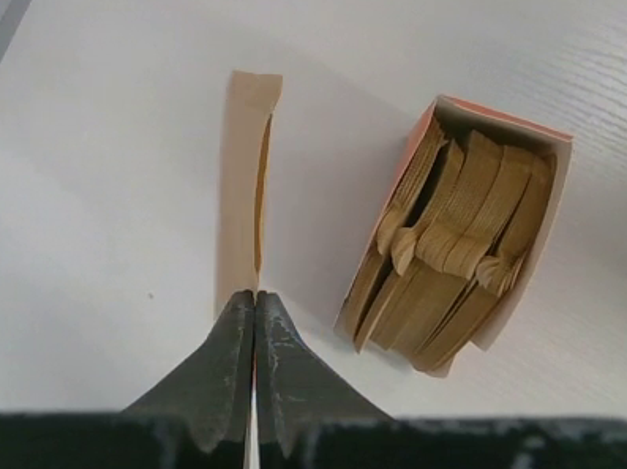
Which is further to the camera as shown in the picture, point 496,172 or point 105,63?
point 105,63

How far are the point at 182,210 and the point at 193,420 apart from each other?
326 millimetres

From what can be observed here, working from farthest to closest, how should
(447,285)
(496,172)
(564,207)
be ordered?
(564,207) → (447,285) → (496,172)

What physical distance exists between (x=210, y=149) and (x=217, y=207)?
3.7 cm

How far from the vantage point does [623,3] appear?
1.149 ft

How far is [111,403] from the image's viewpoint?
15.68 inches

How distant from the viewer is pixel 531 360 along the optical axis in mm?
358

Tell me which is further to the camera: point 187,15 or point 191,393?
point 187,15

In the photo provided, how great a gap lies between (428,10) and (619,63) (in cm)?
10.9

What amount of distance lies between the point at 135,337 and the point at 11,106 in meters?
0.181

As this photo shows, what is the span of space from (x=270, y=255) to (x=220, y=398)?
0.982 feet

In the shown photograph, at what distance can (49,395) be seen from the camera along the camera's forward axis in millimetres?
405

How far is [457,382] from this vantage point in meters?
0.364

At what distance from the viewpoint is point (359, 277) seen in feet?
0.939

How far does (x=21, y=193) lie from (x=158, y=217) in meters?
0.103

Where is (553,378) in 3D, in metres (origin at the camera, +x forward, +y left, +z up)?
(0.356, -0.134, -0.080)

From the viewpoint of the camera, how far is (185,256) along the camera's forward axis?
39.0 cm

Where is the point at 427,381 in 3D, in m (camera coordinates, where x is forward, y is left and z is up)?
(0.367, -0.066, -0.086)

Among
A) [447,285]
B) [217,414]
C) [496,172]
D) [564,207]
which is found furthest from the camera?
[564,207]

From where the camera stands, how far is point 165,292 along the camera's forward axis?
39.2 cm

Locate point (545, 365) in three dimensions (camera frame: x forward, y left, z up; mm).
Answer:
(357, -129, -74)

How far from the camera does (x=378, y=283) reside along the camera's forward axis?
288 mm

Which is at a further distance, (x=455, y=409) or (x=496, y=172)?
(x=455, y=409)
